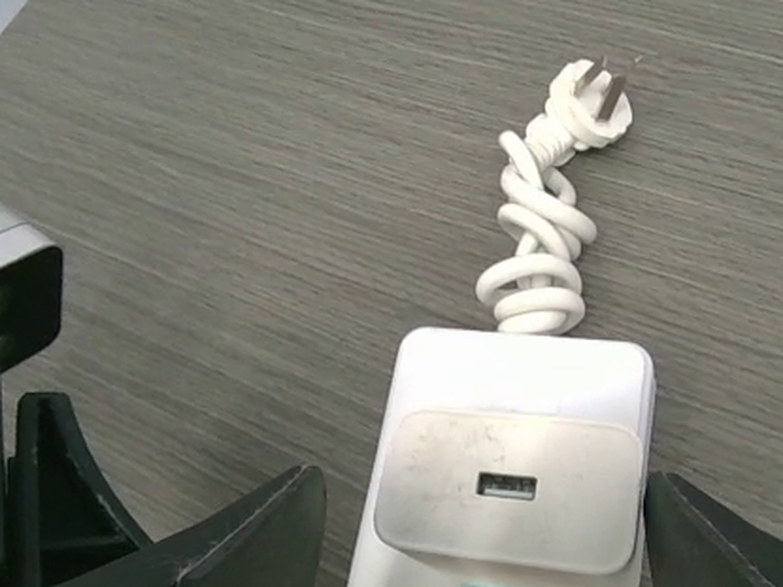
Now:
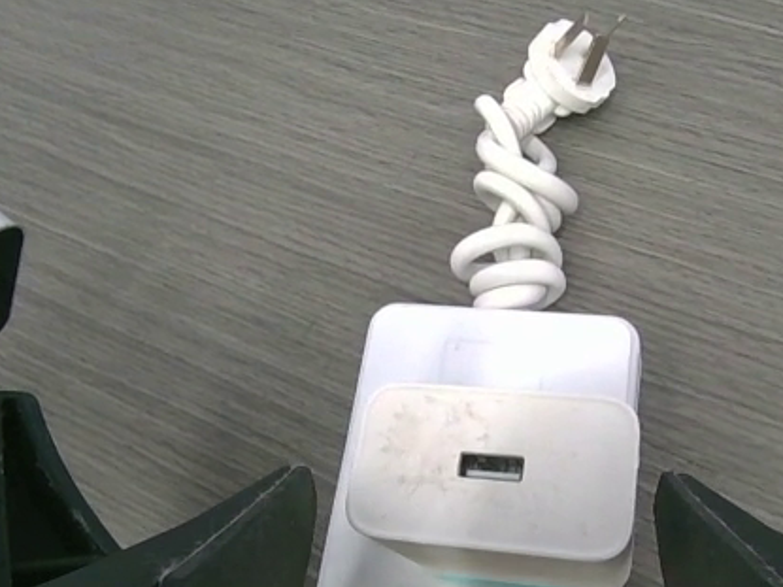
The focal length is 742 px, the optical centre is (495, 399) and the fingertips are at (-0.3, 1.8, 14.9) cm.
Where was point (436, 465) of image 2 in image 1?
[457, 483]
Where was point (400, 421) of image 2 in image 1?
[425, 443]
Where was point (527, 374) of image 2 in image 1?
[544, 399]
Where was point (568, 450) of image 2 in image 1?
[578, 472]
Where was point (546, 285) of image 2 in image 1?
[566, 312]
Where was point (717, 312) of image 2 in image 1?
[724, 329]
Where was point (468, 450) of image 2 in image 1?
[486, 470]
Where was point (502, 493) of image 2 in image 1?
[516, 510]
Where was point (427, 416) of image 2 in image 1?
[449, 438]
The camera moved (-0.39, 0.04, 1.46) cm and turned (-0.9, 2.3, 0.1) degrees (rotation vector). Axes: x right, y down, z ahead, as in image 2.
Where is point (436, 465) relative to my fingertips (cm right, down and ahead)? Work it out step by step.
In image 1: (457, 483)
Lens distortion: small
Without the rotation = (457, 483) rotated by (0.9, -2.3, -0.1) degrees = (427, 472)
Parallax in x = 427 - 436 = -9 px, too small to triangulate
Estimated depth ≈ 13.9 cm
Right of the camera = (x - centre x) * depth / focal length = (436 - 495) * 13.9 / 742 = -1.1 cm
Down from the camera = (y - centre y) * depth / focal length = (465 - 399) * 13.9 / 742 = 1.2 cm
Offset = (right, down, depth) - fingertips = (-1.1, 1.2, 13.9) - (-0.3, 1.8, 14.9) = (-0.8, -0.6, -1.0) cm
Between the fingers? maybe
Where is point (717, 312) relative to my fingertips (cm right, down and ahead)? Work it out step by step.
In image 1: (724, 329)
Lens distortion: small
Without the rotation = (724, 329) rotated by (0.9, -2.3, -0.1) degrees = (692, 318)
Parallax in x = 692 - 717 = -25 px
Pixels from centre = 692 - 495 = 197 px
Depth = (focal length * move right - pixels from centre * move ahead) / parallax = (742 * (-0.39) - 197 * 1.46) / (-25) = (-289.38 - 287.62) / (-25) = -577 / (-25) = 23.1 cm
Right of the camera = (x - centre x) * depth / focal length = (717 - 495) * 23.1 / 742 = 6.9 cm
Down from the camera = (y - centre y) * depth / focal length = (312 - 399) * 23.1 / 742 = -2.7 cm
Offset = (right, down, depth) - fingertips = (6.9, -2.7, 23.1) - (-0.3, 1.8, 14.9) = (7.2, -4.5, 8.2) cm
Between the fingers? no
